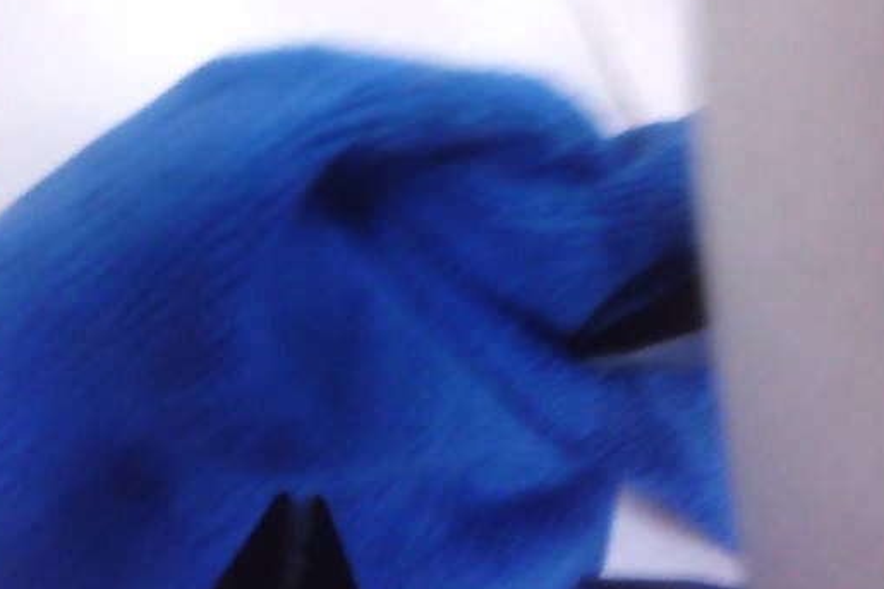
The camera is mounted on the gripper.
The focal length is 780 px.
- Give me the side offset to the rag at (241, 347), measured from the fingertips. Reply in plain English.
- In the left-right direction, the rag at (241, 347) is displaced from the claw by 0.5 inches left.
